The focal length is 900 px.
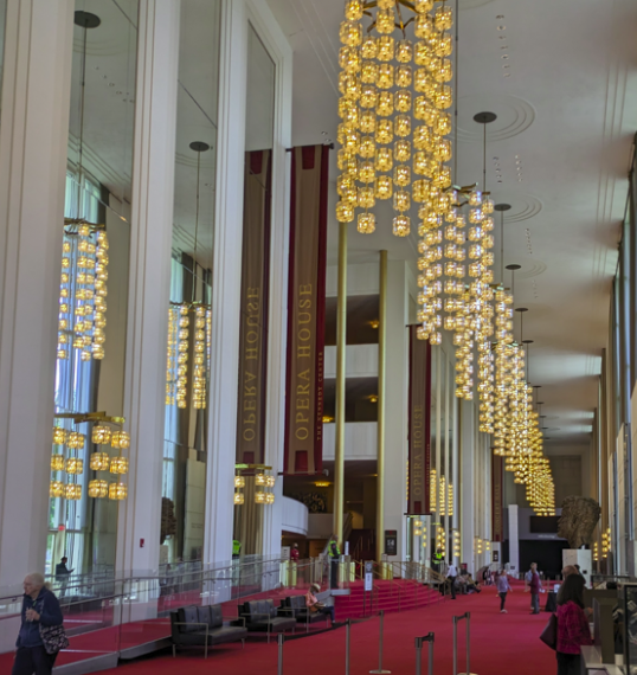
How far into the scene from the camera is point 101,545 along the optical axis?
20028 millimetres

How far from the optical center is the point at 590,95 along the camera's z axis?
66.5 ft

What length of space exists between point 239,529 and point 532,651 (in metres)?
9.39

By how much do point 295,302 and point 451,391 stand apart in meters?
26.8

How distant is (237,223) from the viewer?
17171 mm

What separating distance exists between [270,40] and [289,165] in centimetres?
259

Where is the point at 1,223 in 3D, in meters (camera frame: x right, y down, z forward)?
(-3.63, -1.31, 10.55)

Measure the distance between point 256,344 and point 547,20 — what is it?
8.62m

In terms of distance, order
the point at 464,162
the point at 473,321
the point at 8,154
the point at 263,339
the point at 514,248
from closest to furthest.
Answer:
1. the point at 8,154
2. the point at 473,321
3. the point at 263,339
4. the point at 464,162
5. the point at 514,248

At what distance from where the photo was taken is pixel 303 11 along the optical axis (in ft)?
60.3

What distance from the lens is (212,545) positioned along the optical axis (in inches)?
622

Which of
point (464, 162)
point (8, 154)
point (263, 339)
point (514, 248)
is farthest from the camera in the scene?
point (514, 248)

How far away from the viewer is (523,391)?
30109 mm

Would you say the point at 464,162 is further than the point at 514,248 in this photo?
No

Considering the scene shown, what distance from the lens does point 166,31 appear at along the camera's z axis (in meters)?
14.7

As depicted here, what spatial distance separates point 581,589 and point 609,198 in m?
19.8

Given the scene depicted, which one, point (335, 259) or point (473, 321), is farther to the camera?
point (335, 259)

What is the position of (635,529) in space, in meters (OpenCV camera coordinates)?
(6.97, 4.24, 19.35)

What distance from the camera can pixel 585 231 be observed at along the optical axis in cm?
2814

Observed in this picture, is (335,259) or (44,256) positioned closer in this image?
(44,256)

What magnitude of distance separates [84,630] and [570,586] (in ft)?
19.5

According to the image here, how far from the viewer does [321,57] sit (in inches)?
792

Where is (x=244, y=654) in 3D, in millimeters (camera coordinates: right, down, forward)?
(-1068, 4578, 12888)
